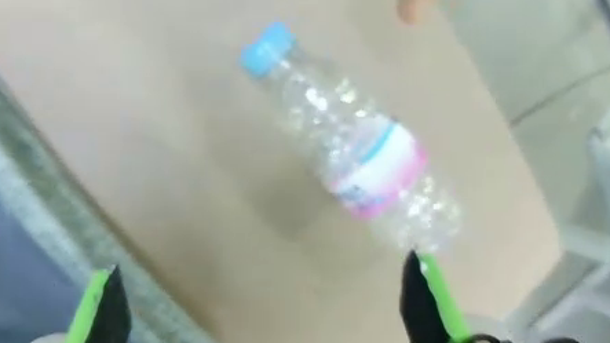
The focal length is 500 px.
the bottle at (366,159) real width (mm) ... 51
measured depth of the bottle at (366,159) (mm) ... 268
